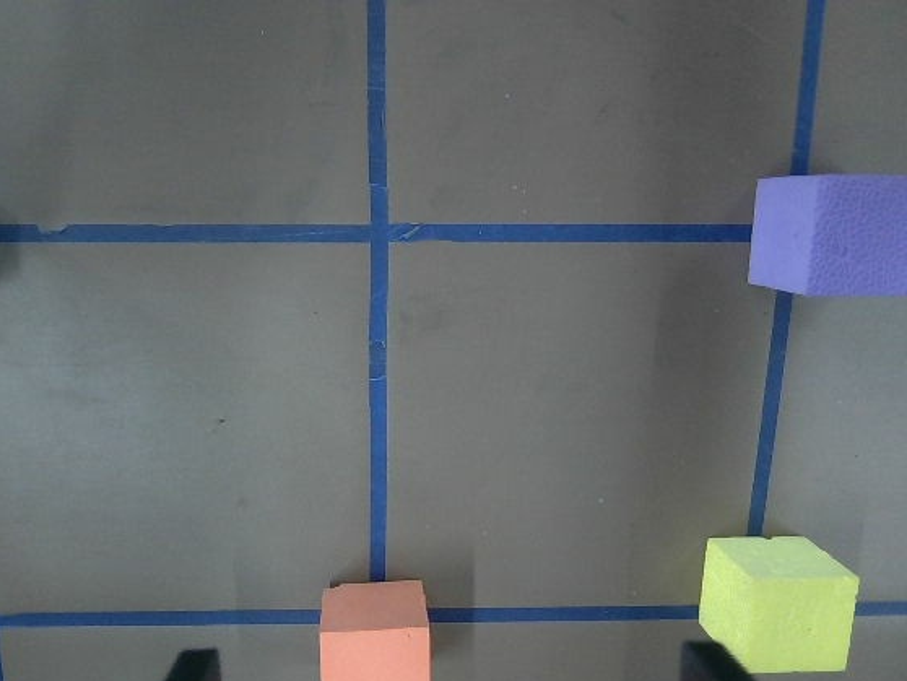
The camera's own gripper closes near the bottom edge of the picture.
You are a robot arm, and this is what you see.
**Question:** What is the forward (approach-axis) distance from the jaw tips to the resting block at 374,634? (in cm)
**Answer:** Approx. 24.7 cm

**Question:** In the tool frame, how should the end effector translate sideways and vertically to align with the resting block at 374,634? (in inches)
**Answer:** Left: 0.9 in, down: 4.0 in

